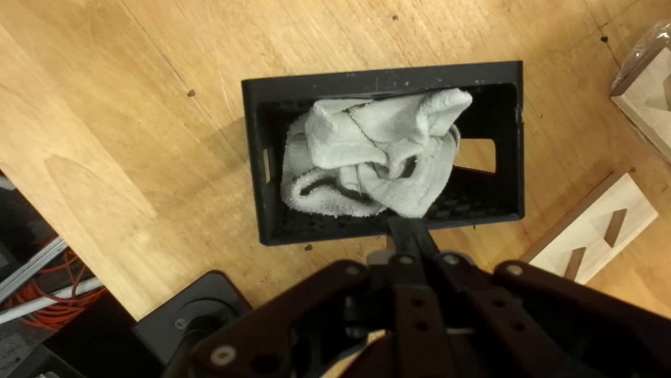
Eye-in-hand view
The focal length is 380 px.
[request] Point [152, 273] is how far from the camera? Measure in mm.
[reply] Close to 311mm.
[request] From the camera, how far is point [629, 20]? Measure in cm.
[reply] Depth: 32.3cm.
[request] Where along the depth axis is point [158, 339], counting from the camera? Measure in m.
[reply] 0.310m or so.
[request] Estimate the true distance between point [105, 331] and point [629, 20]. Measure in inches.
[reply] Roughly 38.1in.
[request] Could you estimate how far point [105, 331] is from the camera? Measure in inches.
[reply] Looks like 31.4in.
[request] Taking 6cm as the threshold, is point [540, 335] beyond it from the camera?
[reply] yes
